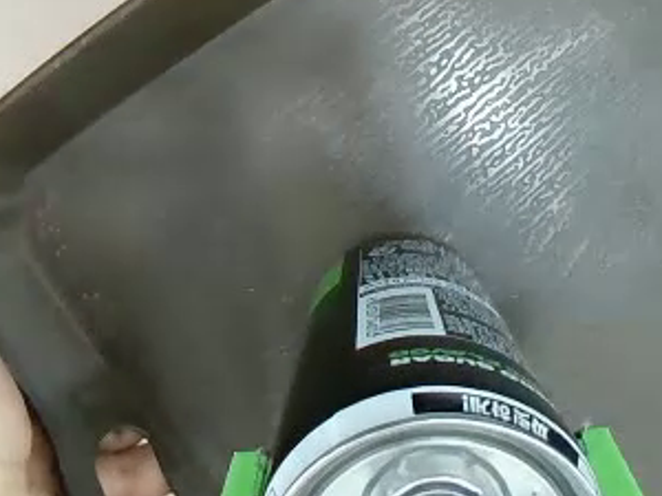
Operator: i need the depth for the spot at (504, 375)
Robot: 131 millimeters
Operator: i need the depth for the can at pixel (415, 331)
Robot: 151 millimeters
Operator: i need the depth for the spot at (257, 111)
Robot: 254 millimeters
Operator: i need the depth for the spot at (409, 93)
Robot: 250 millimeters
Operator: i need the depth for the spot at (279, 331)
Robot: 269 millimeters
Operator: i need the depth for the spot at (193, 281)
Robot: 267 millimeters
